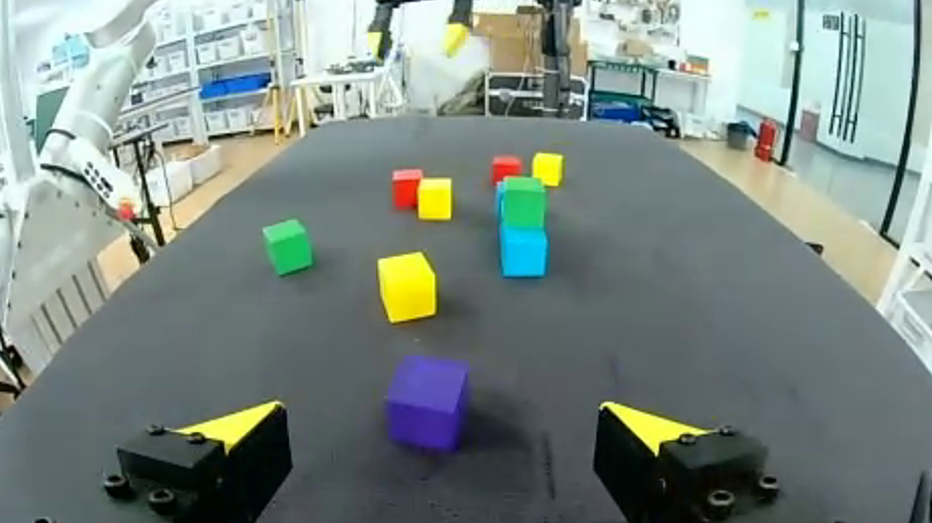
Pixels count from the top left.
Input: If the arm drove the camera straight at either of the red cube at (407,182) or the purple cube at (429,386) at the same speed, which would leave more time to stop before impact?
Options: the red cube | the purple cube
Output: the red cube
Input: If I poke the green cube at (290,253) on its right side, will it slide toward the centre of the photo?
Options: yes | no
Output: no
Input: Cropping away the upper part of the picture bit by bit, which of the yellow cube at (407,279) or the purple cube at (429,386) is the last to remain?
Options: the purple cube | the yellow cube
Output: the purple cube
